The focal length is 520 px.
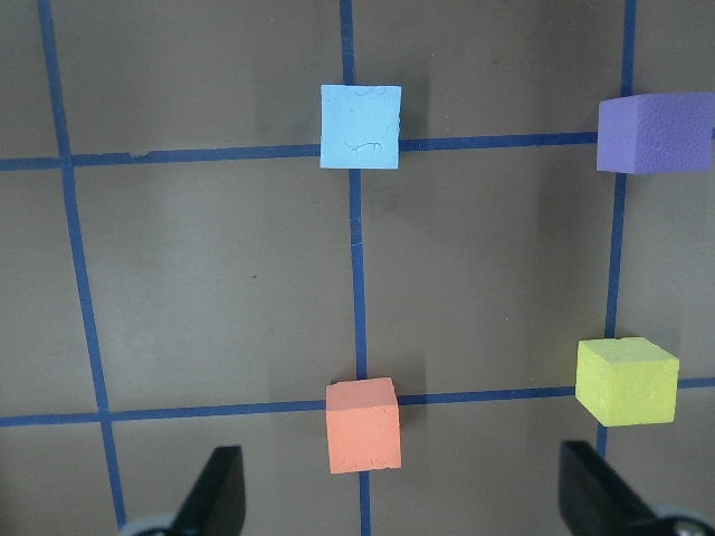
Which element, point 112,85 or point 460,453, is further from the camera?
point 460,453

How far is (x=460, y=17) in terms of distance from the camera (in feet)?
1.401

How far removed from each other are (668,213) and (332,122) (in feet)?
1.039

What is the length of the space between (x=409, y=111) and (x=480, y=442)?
1.058ft

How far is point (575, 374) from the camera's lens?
0.500 meters

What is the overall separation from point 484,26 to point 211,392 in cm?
40.4

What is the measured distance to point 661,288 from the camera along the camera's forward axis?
1.589 ft

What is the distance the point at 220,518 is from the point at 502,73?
416mm

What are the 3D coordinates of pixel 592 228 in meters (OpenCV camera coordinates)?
(0.210, -0.036, 0.469)

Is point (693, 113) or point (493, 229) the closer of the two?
point (693, 113)

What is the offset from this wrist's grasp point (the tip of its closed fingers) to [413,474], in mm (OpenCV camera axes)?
(42, 147, 356)

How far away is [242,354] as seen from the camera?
0.483 meters

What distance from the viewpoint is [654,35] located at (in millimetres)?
435

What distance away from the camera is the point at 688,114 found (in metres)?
0.388

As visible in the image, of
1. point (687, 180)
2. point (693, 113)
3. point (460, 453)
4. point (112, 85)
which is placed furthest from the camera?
point (460, 453)

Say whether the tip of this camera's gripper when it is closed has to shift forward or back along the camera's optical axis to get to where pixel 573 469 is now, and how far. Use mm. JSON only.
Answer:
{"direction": "back", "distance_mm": 26}

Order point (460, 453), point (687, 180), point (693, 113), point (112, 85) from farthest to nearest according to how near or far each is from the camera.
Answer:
point (460, 453)
point (687, 180)
point (112, 85)
point (693, 113)

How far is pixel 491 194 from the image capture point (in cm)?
46.0

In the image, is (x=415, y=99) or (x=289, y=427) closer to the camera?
(x=415, y=99)

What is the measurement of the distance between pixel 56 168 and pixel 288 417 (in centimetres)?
30.3

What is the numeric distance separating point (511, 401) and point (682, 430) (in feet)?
0.587

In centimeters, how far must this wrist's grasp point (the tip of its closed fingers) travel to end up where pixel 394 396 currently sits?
29.4

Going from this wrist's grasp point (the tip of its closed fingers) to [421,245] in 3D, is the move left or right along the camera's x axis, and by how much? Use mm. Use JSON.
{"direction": "right", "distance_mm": 44}

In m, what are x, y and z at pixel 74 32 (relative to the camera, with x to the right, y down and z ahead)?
(-0.232, -0.191, 0.420)

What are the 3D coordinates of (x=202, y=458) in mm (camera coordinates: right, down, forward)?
(-153, 185, 505)

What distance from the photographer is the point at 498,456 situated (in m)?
0.515

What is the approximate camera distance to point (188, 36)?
0.423 meters
